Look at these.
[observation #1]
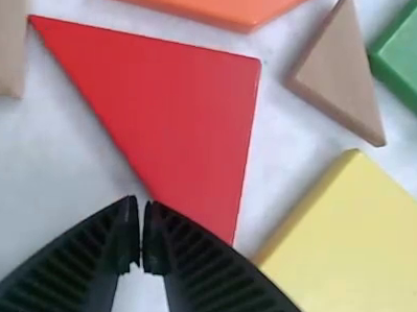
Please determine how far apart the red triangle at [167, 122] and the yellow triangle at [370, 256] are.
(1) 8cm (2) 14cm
1
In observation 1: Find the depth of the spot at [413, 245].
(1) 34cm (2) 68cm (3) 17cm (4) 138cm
3
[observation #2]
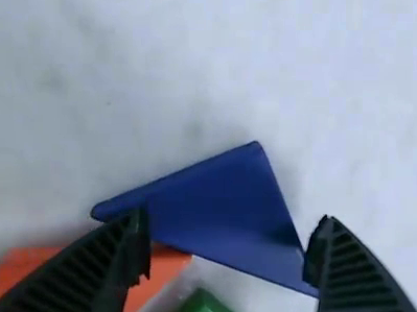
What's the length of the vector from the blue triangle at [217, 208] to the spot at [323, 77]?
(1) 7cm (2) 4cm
2
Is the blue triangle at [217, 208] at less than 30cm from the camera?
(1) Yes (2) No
1
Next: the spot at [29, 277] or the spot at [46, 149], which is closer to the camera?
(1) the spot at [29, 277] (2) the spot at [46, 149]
1
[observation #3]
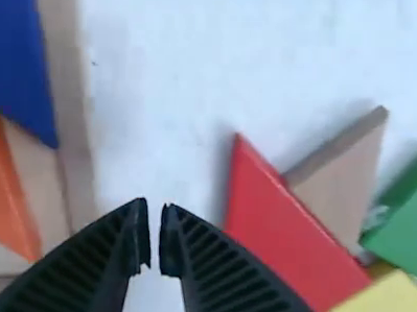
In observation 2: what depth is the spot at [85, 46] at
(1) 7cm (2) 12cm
2
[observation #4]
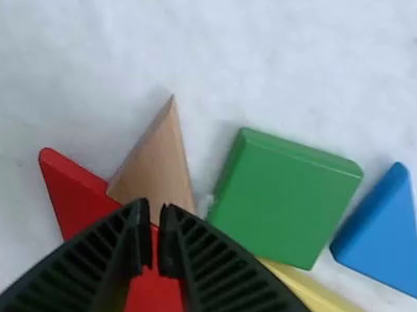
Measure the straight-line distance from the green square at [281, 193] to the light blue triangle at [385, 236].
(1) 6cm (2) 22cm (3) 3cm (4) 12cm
3
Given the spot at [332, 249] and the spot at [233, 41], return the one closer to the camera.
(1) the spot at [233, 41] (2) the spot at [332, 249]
1
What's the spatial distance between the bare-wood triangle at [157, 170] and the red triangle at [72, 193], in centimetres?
3cm
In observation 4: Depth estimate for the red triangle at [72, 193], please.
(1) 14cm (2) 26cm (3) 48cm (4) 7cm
1
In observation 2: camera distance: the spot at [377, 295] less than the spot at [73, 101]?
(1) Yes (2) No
1
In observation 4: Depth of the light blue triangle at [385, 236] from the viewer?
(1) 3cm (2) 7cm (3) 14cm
3
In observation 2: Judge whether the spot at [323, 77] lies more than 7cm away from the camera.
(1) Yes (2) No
1
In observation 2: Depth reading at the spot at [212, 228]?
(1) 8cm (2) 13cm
2
